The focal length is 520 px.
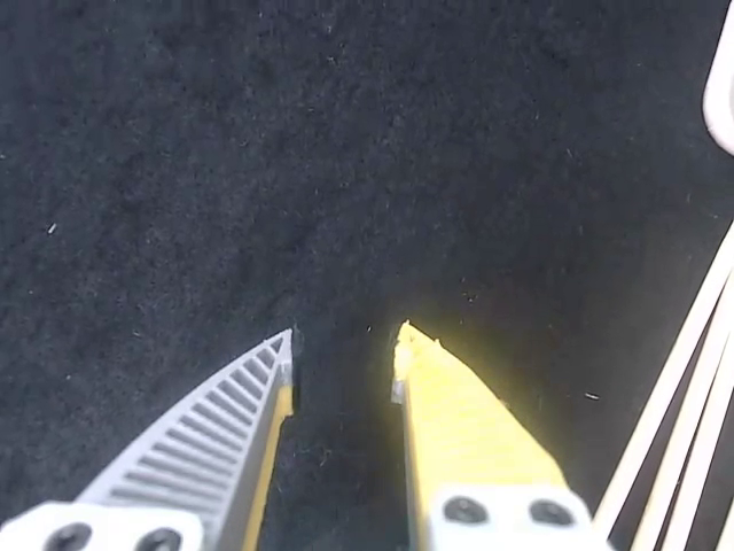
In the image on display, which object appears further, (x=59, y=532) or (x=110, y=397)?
(x=110, y=397)

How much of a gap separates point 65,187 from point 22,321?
0.133 ft

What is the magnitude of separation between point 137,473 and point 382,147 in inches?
4.64

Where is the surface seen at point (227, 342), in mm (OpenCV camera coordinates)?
(-38, 22, 155)

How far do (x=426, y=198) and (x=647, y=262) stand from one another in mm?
76

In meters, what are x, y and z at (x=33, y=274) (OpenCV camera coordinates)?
(-0.092, 0.002, 0.151)

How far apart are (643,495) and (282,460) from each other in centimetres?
11.6

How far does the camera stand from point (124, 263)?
0.15 meters

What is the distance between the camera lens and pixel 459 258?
0.546 feet

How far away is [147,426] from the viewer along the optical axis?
0.496ft

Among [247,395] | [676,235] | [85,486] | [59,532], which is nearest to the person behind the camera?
[59,532]

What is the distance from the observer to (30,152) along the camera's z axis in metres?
0.15

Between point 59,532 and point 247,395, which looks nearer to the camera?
point 59,532

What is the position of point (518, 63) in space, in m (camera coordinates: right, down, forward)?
(0.055, -0.069, 0.176)

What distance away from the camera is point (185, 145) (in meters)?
0.16

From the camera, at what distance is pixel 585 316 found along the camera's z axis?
16.9 centimetres

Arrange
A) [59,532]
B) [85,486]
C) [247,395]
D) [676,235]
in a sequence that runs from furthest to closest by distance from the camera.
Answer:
[676,235] → [85,486] → [247,395] → [59,532]

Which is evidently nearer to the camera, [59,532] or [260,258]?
[59,532]

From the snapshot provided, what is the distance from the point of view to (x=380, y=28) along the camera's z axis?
17.2 cm

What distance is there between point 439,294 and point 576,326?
0.05m

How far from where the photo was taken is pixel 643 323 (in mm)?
171

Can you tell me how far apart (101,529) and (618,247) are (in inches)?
6.43

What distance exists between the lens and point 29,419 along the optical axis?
14.7 cm
